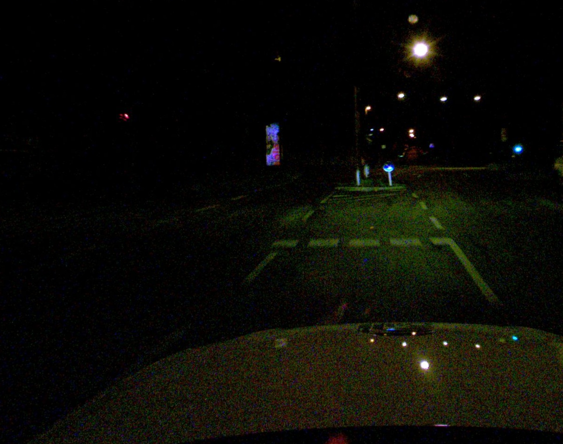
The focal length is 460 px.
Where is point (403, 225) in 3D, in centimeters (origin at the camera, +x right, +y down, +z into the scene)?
(243, 12, 911)

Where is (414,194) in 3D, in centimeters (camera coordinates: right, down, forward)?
(449, -86, 1528)

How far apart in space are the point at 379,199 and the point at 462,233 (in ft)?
21.1

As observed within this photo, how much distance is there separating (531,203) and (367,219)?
4995mm

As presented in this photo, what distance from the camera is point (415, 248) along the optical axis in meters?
6.97

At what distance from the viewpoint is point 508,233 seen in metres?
7.70

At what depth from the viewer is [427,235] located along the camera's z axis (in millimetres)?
7969

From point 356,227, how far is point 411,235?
1304 millimetres

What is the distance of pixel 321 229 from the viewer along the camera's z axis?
9.27 m

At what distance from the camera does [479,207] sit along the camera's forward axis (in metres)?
11.3

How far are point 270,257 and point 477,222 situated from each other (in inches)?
181

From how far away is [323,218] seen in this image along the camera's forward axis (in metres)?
10.8

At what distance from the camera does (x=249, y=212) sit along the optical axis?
12521 millimetres

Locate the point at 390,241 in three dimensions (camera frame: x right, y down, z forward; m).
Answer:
(1.77, 0.36, 7.54)

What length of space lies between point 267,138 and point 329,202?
953 inches

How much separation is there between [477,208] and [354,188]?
7605 millimetres

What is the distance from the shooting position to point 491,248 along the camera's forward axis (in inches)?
264

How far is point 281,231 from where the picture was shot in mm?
9203
